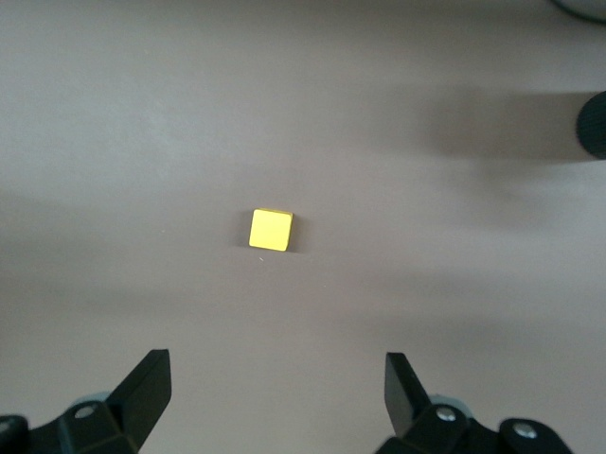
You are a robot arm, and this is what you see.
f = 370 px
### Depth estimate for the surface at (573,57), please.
50.6 cm

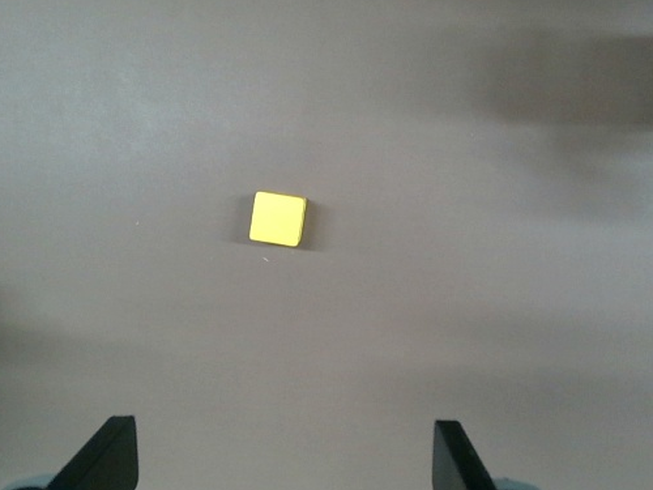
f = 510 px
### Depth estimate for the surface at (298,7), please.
53.8 cm

